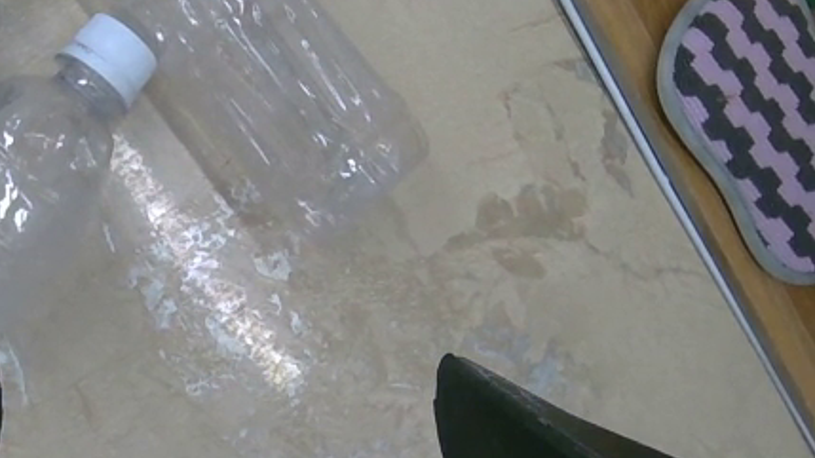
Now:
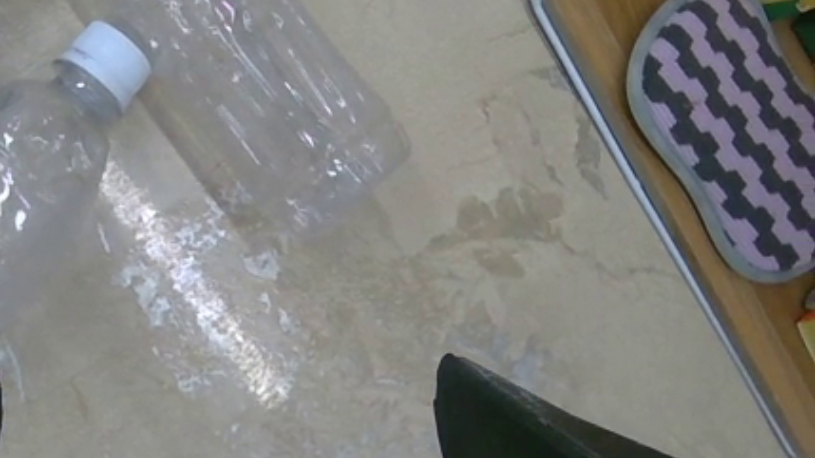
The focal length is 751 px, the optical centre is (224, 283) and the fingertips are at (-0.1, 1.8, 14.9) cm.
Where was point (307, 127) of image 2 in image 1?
[320, 126]
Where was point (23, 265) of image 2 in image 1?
[25, 266]
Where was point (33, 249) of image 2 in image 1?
[35, 250]
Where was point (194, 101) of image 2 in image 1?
[202, 97]
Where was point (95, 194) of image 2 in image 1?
[100, 193]
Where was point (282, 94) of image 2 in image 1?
[293, 90]
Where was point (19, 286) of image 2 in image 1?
[22, 287]
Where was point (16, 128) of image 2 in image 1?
[15, 126]
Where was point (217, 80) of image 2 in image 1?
[226, 75]
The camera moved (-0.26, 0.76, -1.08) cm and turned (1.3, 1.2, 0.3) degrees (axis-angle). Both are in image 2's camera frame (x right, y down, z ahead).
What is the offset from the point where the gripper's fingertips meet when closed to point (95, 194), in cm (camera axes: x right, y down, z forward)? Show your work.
Match in image 1: (100, 193)
Lens distortion: small
Corrected for the turn = (100, 193) rotated by (-1.3, -1.2, -0.3) degrees = (84, 211)
Disparity in y = 211 - 194 = 17 px
Pixels from centre = 211 - 283 = -72 px
Depth = (focal length * move down - pixels from centre * move ahead) / disparity = (751 * 0.76 - (-72) * (-1.08)) / 17 = (570.76 - 77.76) / 17 = 493 / 17 = 29.0 cm
Right of the camera = (x - centre x) * depth / focal length = (95 - 224) * 29.0 / 751 = -5.0 cm
Down from the camera = (y - centre y) * depth / focal length = (194 - 283) * 29.0 / 751 = -3.4 cm
Offset = (right, down, depth) - fingertips = (-5.0, -3.4, 29.0) - (-0.1, 1.8, 14.9) = (-4.9, -5.2, 14.1) cm
Between the fingers? no
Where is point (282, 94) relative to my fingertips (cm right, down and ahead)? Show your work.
Match in image 1: (293, 90)
Lens distortion: small
Corrected for the turn = (293, 90) rotated by (-1.3, -1.2, -0.3) degrees = (276, 108)
Disparity in y = 108 - 94 = 14 px
Pixels from centre = 108 - 283 = -175 px
Depth = (focal length * move down - pixels from centre * move ahead) / disparity = (751 * 0.76 - (-175) * (-1.08)) / 14 = (570.76 - 189) / 14 = 381.76 / 14 = 27.3 cm
Right of the camera = (x - centre x) * depth / focal length = (282 - 224) * 27.3 / 751 = 2.1 cm
Down from the camera = (y - centre y) * depth / focal length = (94 - 283) * 27.3 / 751 = -6.9 cm
Offset = (right, down, depth) - fingertips = (2.1, -6.9, 27.3) - (-0.1, 1.8, 14.9) = (2.2, -8.7, 12.4) cm
Between the fingers? no
